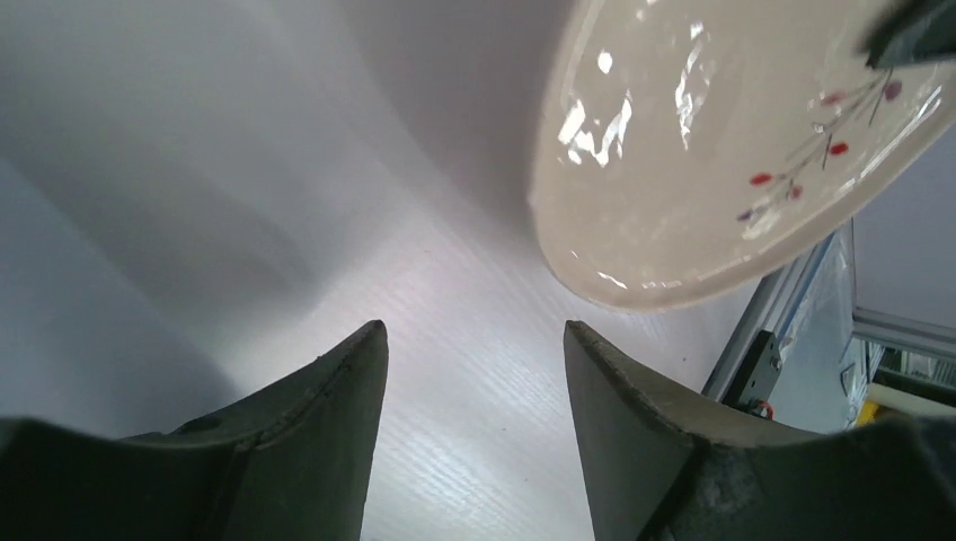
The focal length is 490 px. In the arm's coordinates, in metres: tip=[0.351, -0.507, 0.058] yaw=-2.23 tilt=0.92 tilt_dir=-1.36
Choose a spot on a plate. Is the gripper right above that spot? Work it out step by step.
Plate: pixel (728, 132)
Going straight down, the gripper lands at: (405, 302)
Error right in the picture ~ 0.128 m
Error up in the picture ~ 0.063 m
Picture right, in the arm's axes = (cos(yaw), sin(yaw)) = (cos(-2.23), sin(-2.23)) = (-0.612, -0.790)
Picture up, in the arm's axes = (-sin(yaw), cos(yaw)) = (0.790, -0.612)
Move = error right * picture right + error up * picture up = 0.128 * (-0.612, -0.790) + 0.063 * (0.790, -0.612) = (-0.029, -0.140) m
Goal = tip + move = (0.351, -0.507) + (-0.029, -0.140) = (0.322, -0.647) m
Length of the move = sqrt((-0.029)**2 + (-0.140)**2) = 0.143 m
Lined up (within 0.02 m)? 0.143 >= 0.02, so no
